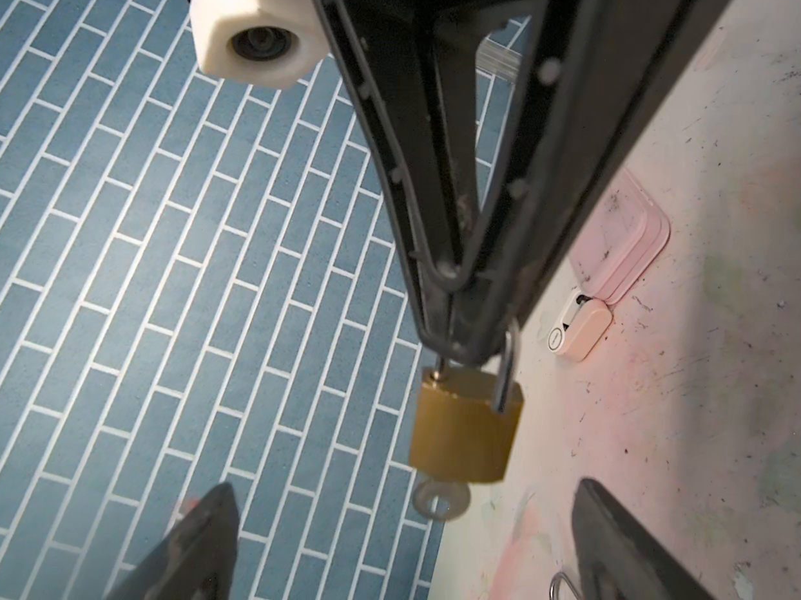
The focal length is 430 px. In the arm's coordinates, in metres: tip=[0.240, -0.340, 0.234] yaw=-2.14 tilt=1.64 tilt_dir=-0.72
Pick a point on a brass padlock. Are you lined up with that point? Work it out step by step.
Brass padlock: pixel (465, 433)
Spot straight below the gripper: right of the image
Error right in the image ≈ 0.023 m, after correcting for the viewing angle (in raw pixels, the point is left of the landing spot)
Error up in the image ≈ -0.005 m
Image right, in the arm's axes = (cos(yaw), sin(yaw)) = (cos(-2.14), sin(-2.14)) = (-0.539, -0.842)
Image up, in the arm's axes = (-sin(yaw), cos(yaw)) = (0.842, -0.539)
Move = error right × image right + error up × image up = 0.023 × (-0.539, -0.842) + (-0.005) × (0.842, -0.539) = (-0.017, -0.017) m
New position = tip + move = (0.240, -0.340) + (-0.017, -0.017) = (0.223, -0.357) m
Length of the move = √((-0.017)² + (-0.017)²) = 0.024 m
Lined up (within 0.02 m)? 0.024 ≥ 0.02, so no
